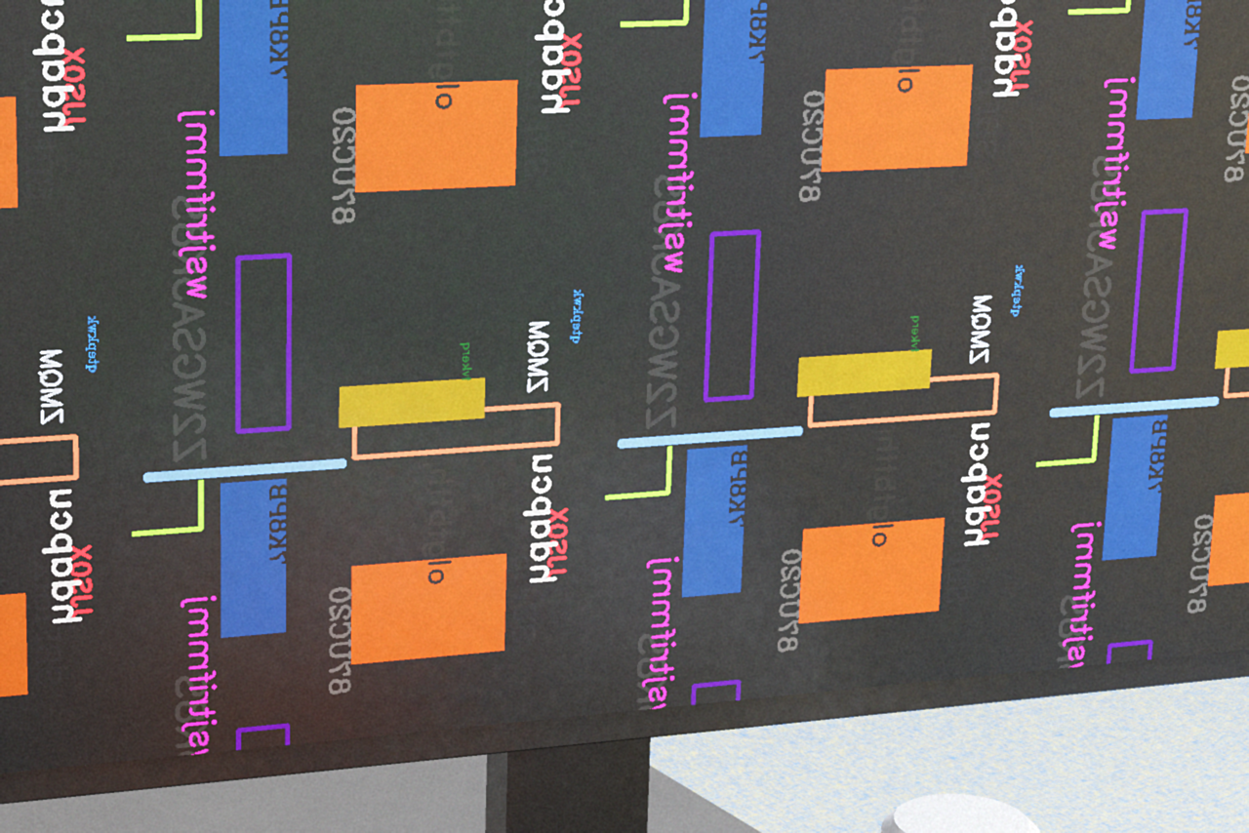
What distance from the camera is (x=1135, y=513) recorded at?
49.17 inches

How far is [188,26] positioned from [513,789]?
0.309m

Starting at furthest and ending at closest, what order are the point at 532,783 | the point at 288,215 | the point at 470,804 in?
the point at 470,804, the point at 532,783, the point at 288,215

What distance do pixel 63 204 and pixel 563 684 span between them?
0.255 meters

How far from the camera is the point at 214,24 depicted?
107.9 centimetres

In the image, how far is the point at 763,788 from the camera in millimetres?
3662

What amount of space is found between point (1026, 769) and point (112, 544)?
2719mm

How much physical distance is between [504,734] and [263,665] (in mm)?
95

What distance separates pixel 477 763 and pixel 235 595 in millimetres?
365

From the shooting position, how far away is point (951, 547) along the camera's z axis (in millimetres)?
1227

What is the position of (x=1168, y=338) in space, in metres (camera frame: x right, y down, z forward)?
(0.202, -0.029, 1.232)

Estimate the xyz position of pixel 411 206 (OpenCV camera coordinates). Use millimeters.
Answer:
(-72, -71, 1119)

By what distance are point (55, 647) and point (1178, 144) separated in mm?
441

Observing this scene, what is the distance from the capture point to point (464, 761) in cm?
148.6

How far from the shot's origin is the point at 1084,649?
1.258 meters

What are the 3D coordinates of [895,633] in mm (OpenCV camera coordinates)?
(100, 80, 1229)

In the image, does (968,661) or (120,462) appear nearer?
(120,462)

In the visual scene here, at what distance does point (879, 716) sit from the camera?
388.0 centimetres

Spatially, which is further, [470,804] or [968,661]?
[470,804]

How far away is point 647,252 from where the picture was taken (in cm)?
115.3

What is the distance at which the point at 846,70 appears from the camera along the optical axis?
1159 millimetres

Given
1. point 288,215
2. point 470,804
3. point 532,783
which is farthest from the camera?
point 470,804
